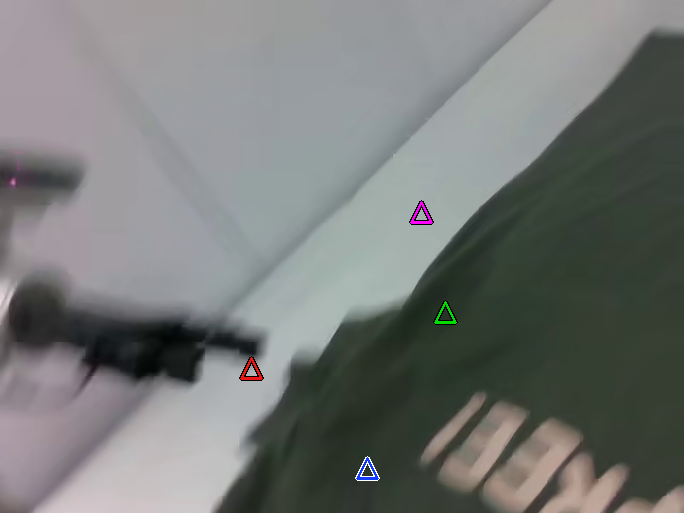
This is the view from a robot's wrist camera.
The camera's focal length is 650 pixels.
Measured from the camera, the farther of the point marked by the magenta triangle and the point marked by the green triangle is the point marked by the magenta triangle.
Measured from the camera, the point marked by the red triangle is sixty-nine centimetres away.
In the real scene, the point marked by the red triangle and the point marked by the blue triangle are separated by twenty-seven centimetres, point to point.
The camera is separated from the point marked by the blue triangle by forty-five centimetres.
